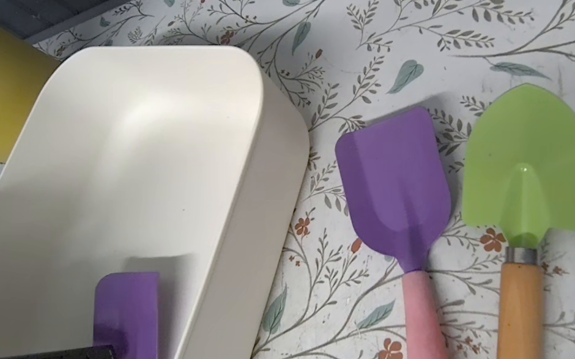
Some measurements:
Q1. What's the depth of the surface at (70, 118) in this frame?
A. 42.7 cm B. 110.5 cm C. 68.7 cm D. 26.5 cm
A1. A.

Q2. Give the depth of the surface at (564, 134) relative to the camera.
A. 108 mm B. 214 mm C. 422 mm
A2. B.

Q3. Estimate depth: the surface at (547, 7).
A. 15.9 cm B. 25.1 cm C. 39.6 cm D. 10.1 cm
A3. B.

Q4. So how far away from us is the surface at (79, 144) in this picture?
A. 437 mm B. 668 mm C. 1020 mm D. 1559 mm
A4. A.

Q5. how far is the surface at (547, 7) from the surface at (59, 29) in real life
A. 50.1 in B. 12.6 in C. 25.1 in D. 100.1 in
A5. C.

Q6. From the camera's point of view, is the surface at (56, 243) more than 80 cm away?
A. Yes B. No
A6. B.

